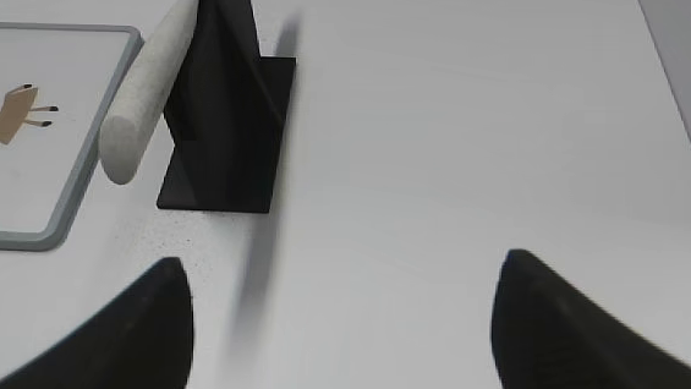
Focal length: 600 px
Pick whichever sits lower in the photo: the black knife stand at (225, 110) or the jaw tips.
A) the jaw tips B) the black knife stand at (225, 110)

A

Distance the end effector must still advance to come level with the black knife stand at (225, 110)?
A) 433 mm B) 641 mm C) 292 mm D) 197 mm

C

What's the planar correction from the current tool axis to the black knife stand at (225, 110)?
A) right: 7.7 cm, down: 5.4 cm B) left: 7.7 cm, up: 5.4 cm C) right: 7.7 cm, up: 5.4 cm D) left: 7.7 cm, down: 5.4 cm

D

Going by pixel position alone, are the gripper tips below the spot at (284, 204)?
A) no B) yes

B

